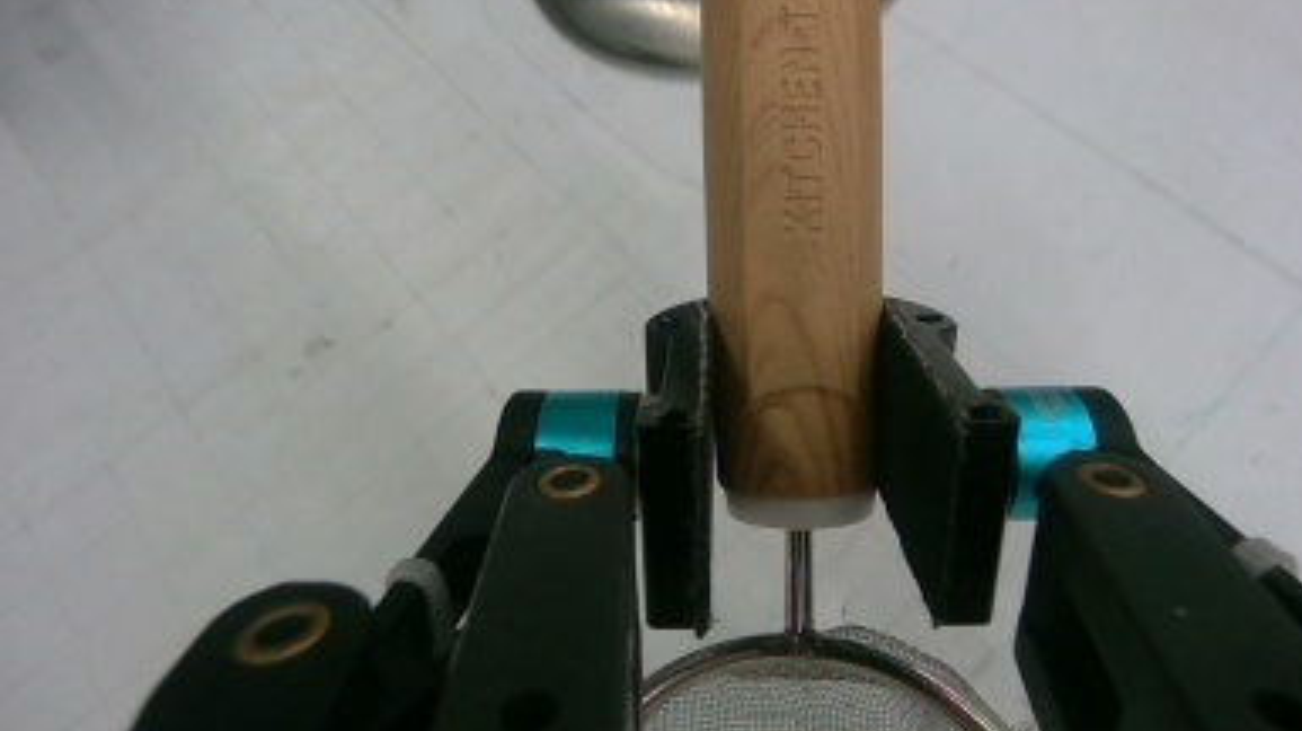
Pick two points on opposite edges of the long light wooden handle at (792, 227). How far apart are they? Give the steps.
Actual span ≈ 2.2 cm
Opposite edges: (709, 229), (878, 226)
Apparent span = sqrt((878 - 709)^2 + (229 - 226)^2) = 169 px
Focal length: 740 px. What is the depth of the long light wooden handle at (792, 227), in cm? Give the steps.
Distance = focal length * actual span / apparent span = 740 * 2.2 / 169 = 9.6 cm
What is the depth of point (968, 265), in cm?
21.0
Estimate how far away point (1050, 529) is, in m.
0.069
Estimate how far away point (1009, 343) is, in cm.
19.9
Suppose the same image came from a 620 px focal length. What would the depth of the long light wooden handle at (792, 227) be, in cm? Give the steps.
Distance = focal length * actual span / apparent span = 620 * 2.2 / 169 = 8.1 cm
